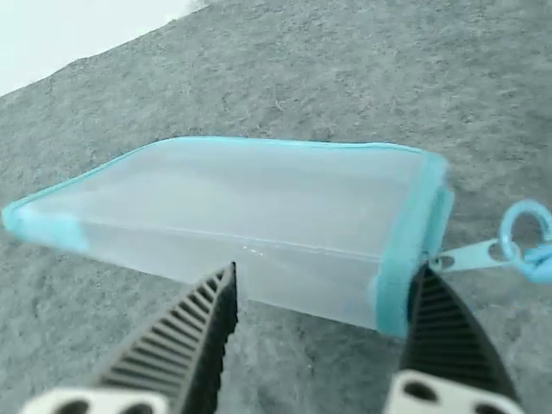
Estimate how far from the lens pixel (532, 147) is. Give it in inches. 8.2 inches
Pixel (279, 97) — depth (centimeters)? 27.3 centimeters
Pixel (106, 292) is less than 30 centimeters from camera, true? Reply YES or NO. YES
